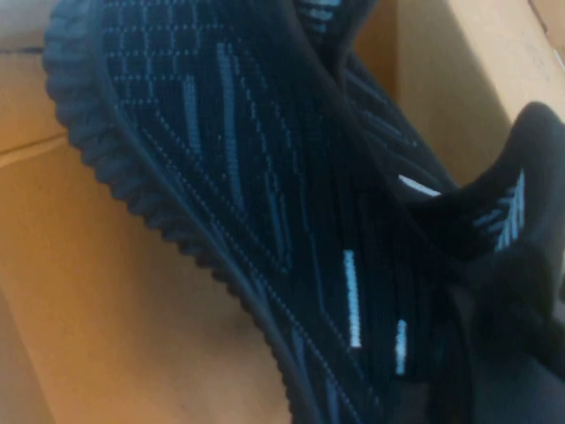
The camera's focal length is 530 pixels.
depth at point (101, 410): 243 millimeters.
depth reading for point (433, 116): 244 millimeters.
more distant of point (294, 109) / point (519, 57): Point (519, 57).
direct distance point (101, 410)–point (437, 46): 218 millimeters.
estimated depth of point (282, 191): 127 millimeters.
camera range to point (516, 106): 221 millimeters.
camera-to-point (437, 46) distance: 227 millimeters.
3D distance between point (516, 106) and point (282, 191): 141 millimeters.
